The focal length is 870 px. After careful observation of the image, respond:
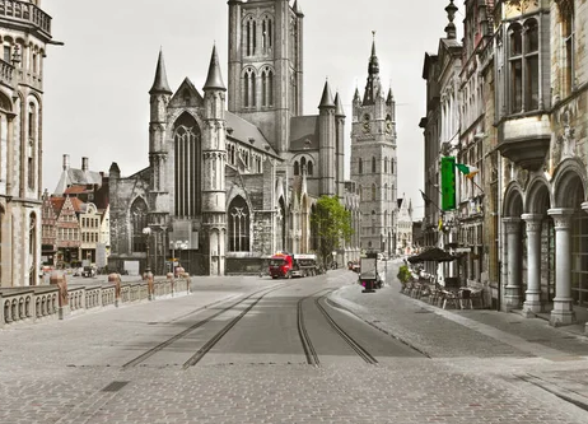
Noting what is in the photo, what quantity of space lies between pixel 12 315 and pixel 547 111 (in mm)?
14475

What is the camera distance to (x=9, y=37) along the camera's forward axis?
120 ft

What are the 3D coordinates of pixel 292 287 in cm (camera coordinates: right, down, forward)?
(-13, 531, 6171)

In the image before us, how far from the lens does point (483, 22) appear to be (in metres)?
32.1

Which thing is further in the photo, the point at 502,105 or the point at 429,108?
the point at 429,108

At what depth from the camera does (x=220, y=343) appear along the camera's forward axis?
19042 millimetres

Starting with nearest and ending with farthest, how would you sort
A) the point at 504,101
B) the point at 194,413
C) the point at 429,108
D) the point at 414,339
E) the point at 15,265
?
the point at 194,413
the point at 414,339
the point at 504,101
the point at 15,265
the point at 429,108

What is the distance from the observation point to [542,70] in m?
22.4

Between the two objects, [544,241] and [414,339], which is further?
[544,241]

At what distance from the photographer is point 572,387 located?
465 inches

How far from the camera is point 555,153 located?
2191 centimetres

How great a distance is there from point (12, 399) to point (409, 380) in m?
5.53

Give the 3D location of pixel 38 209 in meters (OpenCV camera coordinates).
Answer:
(-11.07, -0.11, 37.80)

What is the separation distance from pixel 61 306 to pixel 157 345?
8201 millimetres

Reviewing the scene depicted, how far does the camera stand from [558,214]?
21719 mm

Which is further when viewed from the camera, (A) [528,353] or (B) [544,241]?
(B) [544,241]

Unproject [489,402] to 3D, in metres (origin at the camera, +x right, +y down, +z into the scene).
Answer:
(2.41, 2.35, 10.77)

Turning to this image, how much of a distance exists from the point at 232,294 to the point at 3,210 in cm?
1967

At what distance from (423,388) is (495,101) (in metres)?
16.8

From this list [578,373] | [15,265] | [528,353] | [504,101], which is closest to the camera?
[578,373]

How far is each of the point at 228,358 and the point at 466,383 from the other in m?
5.00

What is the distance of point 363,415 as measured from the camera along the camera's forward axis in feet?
32.3

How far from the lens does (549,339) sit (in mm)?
18992
